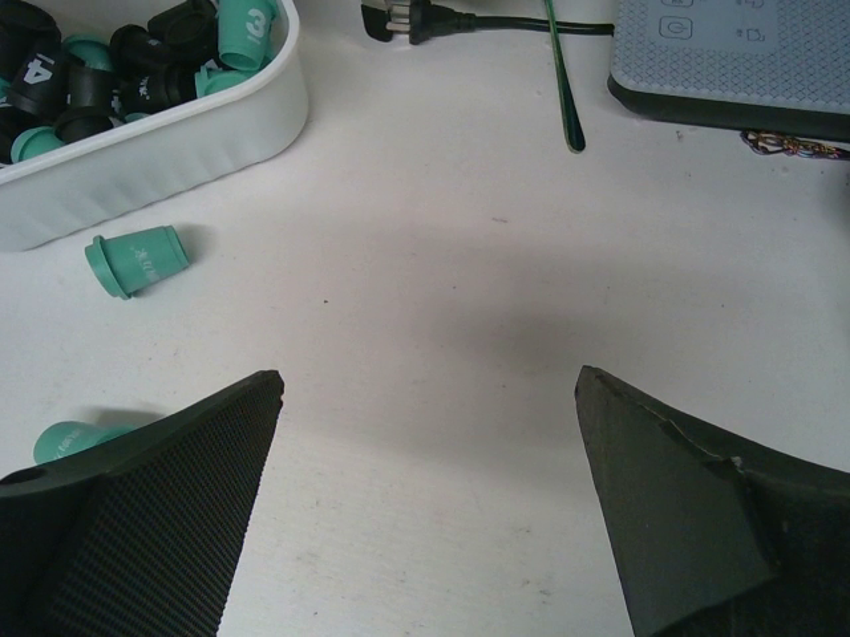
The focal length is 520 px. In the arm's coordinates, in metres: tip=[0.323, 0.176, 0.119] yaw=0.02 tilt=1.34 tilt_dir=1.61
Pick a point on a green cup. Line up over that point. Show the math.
Green cup: at (130, 262)
Spot straight below the gripper: (438, 461)
Error right in the picture ≈ -0.157 m
Error up in the picture ≈ 0.097 m
Picture right, in the arm's axes = (cos(yaw), sin(yaw)) = (cos(0.02), sin(0.02)) = (1.000, 0.020)
Picture up, in the arm's axes = (-sin(yaw), cos(yaw)) = (-0.020, 1.000)
Move = error right × picture right + error up × picture up = -0.157 × (1.000, 0.020) + 0.097 × (-0.020, 1.000) = (-0.159, 0.094) m
Target = tip + move = (0.323, 0.176) + (-0.159, 0.094) = (0.164, 0.270) m
Distance to move = √((-0.159)² + 0.094²) = 0.185 m
Already lined up (within 0.02 m)? 0.185 ≥ 0.02, so no
